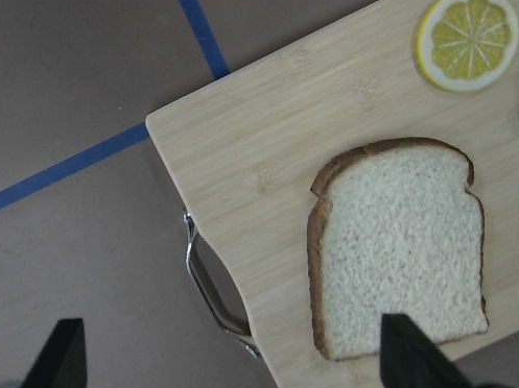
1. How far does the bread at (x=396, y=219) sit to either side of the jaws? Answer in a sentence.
In the left-right direction, the bread at (x=396, y=219) is displaced from the claw by 11.0 cm to the right.
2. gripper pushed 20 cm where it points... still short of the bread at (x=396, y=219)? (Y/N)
N
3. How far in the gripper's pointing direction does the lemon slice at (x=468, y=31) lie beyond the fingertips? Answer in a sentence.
In the gripper's forward direction, the gap from the tips to the lemon slice at (x=468, y=31) measures 12.2 cm.
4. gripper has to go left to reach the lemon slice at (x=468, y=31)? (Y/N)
N
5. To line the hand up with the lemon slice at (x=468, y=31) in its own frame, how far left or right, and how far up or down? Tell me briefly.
It's 14.3 cm to the right and 11.5 cm up.
